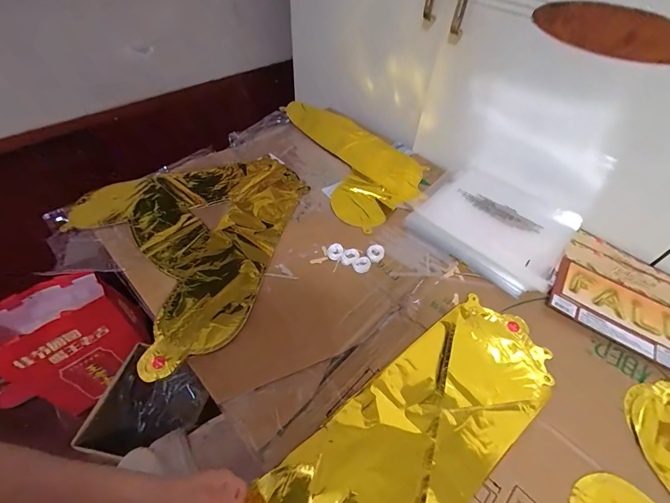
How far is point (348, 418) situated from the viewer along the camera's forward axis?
1.166 feet

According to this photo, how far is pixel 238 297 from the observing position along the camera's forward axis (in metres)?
0.442

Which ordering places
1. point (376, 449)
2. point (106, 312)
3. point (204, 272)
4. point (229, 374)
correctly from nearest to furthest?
1. point (376, 449)
2. point (229, 374)
3. point (204, 272)
4. point (106, 312)

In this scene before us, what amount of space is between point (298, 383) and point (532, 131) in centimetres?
57.1

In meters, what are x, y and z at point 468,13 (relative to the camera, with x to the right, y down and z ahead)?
(0.212, -0.378, 0.518)

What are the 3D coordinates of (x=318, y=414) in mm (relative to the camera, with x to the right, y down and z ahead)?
(-19, 182, 363)

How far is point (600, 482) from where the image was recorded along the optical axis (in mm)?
330

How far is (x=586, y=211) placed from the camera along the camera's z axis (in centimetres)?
56.3

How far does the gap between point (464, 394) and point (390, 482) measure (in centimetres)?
12.6

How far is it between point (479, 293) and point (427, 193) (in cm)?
21.7

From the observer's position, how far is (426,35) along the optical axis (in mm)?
630

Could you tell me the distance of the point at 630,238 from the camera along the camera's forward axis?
539mm

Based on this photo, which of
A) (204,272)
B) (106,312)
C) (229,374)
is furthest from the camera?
(106,312)

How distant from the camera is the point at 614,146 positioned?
50.2 centimetres

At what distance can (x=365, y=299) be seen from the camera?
45.6 cm

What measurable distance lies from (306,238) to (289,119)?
0.381 m

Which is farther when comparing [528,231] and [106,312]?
[106,312]

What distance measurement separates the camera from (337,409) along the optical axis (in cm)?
36.4

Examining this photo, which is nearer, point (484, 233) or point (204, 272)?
point (204, 272)

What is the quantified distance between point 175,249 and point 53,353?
2.175 feet

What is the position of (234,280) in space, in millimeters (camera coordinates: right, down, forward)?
(-142, 41, 461)

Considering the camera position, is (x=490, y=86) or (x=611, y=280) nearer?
(x=611, y=280)

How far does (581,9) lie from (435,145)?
29.1 centimetres
